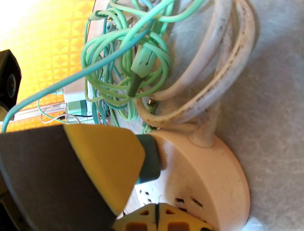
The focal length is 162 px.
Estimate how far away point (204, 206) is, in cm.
6.1
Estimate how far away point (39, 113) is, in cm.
66.1
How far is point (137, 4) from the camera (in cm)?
9.8
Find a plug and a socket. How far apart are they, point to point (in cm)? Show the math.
Plug: pixel (149, 157), depth ≈ 8.2 cm
Socket: pixel (205, 179), depth ≈ 6.0 cm
Gap in the image plane ≈ 2.4 cm
Depth gap = 8.2 - 6.0 = 2.2 cm
Total distance = √(gap in the image plane² + depth gap²) = √(2.4² + 2.2²) = 3.3 cm
